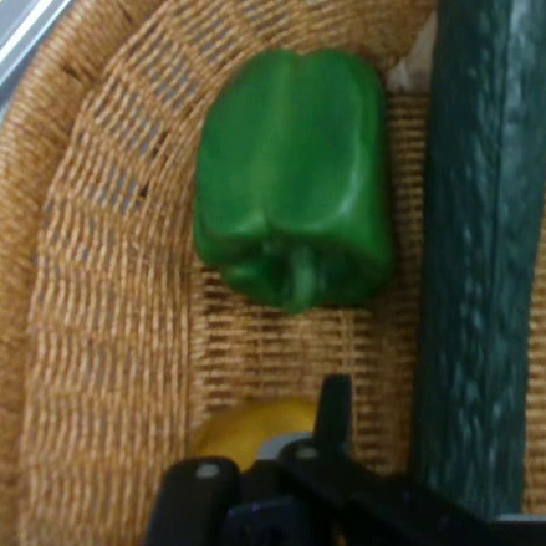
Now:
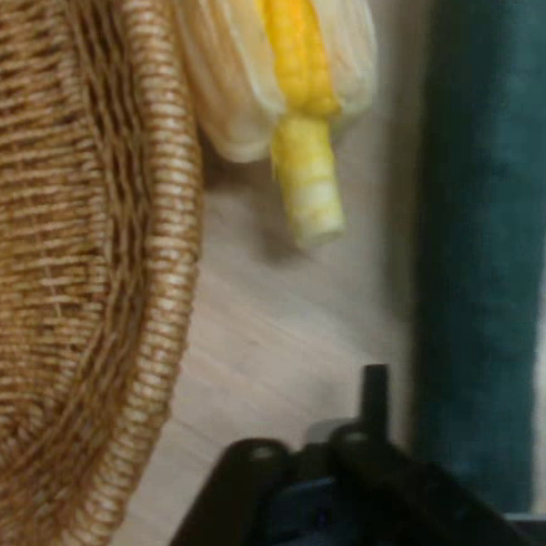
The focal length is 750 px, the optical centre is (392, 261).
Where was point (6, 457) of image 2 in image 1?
out of view
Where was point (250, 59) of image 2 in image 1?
out of view
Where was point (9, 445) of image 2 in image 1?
out of view
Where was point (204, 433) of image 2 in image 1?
out of view
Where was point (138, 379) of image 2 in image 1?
out of view
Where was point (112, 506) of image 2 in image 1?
out of view
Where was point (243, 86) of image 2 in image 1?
out of view
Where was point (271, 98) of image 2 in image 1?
out of view
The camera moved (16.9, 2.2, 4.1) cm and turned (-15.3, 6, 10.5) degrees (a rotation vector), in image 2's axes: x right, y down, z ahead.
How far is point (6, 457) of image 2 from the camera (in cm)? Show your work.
Same point in image 1: out of view, so can't triangulate
Depth by eye: about 22.8 cm
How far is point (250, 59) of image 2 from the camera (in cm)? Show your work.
Same point in image 1: out of view, so can't triangulate
Depth by eye: about 18.2 cm
